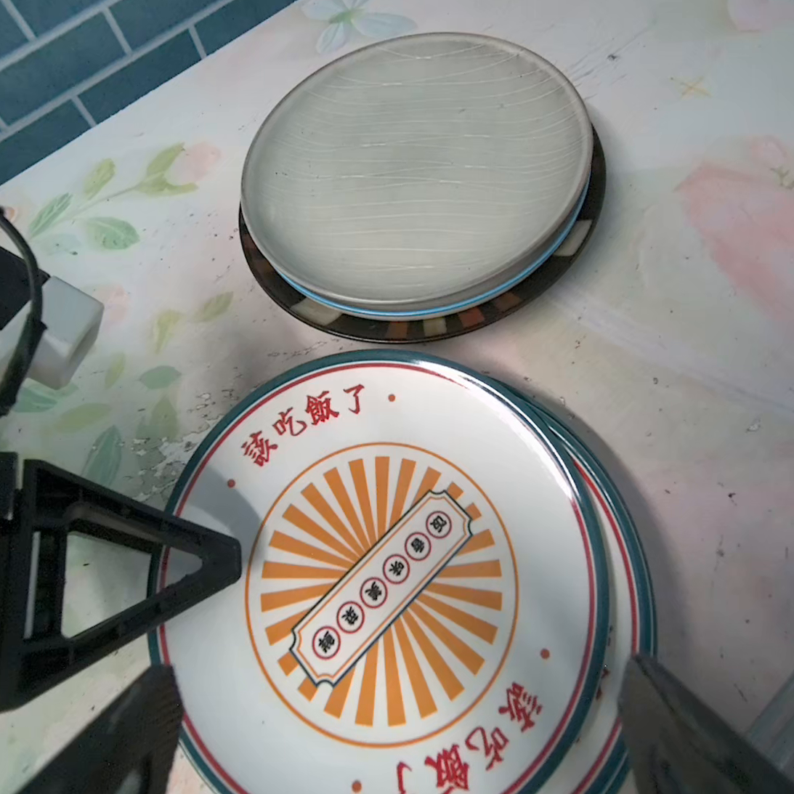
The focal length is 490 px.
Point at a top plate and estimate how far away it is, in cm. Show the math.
Pixel: (415, 164)
Endpoints: (269, 259), (571, 85)
Size in pixels = √((571 − 269)² + (259 − 85)²) = 349 px
Physical size ≈ 20.2 cm
Depth = focal length × physical size / size in pixels = 490 × 20.2 / 349 = 28.4 cm
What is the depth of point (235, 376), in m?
0.30
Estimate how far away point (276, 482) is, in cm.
22.8
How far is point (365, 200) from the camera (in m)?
0.29
